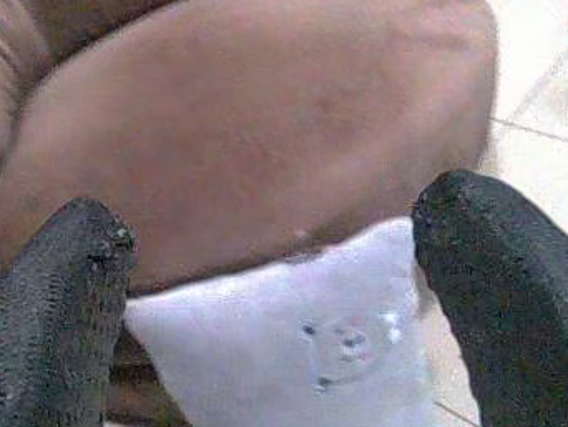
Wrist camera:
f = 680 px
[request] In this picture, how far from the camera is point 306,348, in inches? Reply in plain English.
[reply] Measured from the camera, point 306,348 is 23.7 inches away.
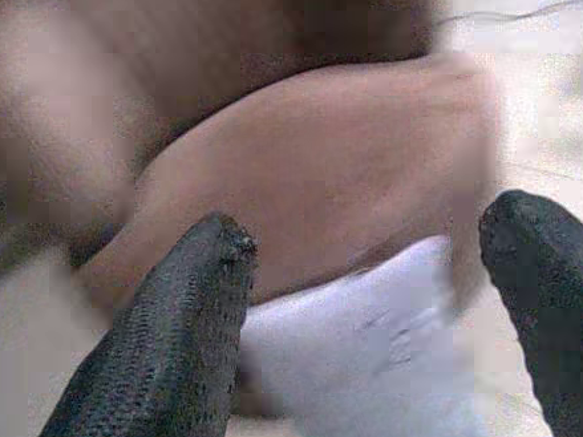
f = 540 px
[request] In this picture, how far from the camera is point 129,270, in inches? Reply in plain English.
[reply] Measured from the camera, point 129,270 is 31.1 inches away.
